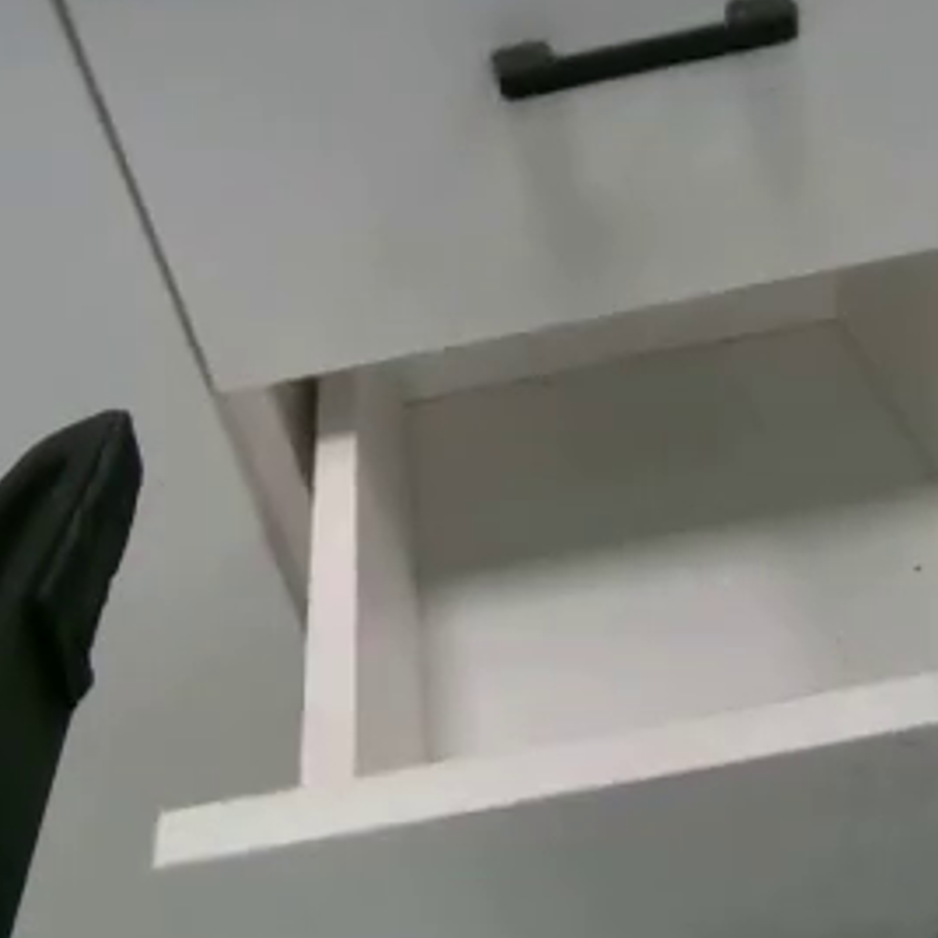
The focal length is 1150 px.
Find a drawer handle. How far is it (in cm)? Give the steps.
Position in the image: (537, 75)
Edges: (494, 77), (795, 13)
Size in the image = √((795 − 494)² + (77 − 13)²) = 308 px
Real size ≈ 10.0 cm
Depth = focal length × real size / size in the image = 1150 × 10.0 / 308 = 37.3 cm
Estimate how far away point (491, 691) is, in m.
0.550
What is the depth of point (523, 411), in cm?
67.7
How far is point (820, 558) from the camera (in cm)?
57.0
